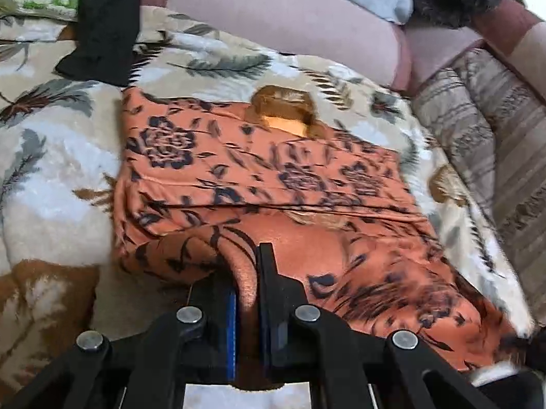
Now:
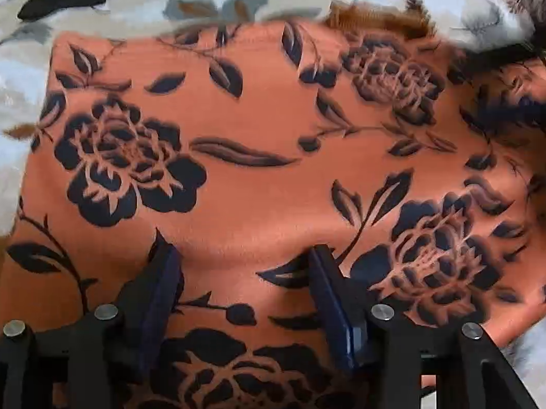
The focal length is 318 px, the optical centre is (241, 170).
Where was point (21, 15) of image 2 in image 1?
[58, 68]
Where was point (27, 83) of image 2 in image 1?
[83, 155]
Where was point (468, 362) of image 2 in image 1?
on the gripper
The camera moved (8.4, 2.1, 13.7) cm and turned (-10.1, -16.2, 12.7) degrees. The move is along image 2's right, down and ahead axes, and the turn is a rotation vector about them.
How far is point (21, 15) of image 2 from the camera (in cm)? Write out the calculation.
Match in image 1: (58, 68)
Lens distortion: too large to triangulate
Estimated depth ≈ 28.2 cm
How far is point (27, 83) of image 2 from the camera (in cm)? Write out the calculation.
Match in image 1: (83, 155)
Lens distortion: too large to triangulate
Estimated depth ≈ 20.1 cm
